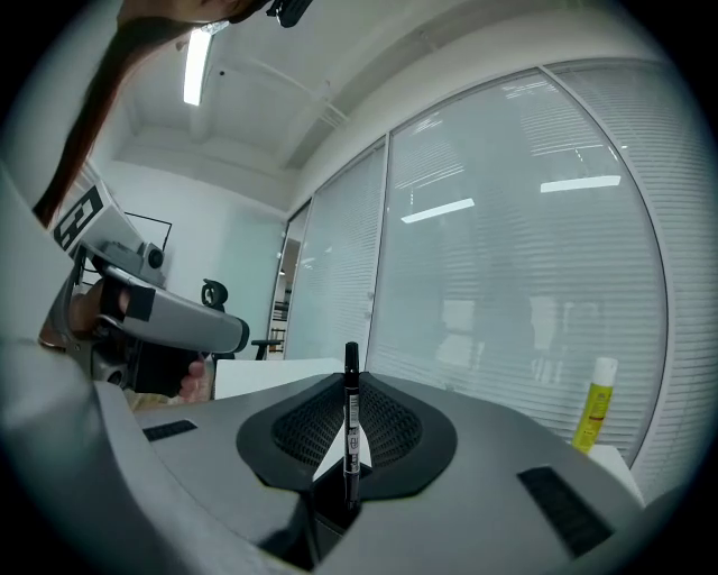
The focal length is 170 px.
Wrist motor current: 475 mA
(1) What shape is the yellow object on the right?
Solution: It is a tall, narrow cylinder.
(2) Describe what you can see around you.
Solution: My grey and black gripper fills the lower part of the view, with a dark pen-like object standing upright in the middle. Behind it is a white room with large glass panels and blinds, and a yellow object with a white top stands on the right. On the left, a person's hand is at another grey device with a black-and-white square pattern on it.
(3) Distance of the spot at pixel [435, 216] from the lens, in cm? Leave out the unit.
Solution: 63.3
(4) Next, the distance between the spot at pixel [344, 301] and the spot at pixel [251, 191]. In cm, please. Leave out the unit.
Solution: 232.6
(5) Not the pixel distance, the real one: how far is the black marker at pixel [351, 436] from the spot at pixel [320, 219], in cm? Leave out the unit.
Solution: 158.1
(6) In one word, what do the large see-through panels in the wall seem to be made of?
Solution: Glass
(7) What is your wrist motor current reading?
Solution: My wrist motor current reads 475 mA.
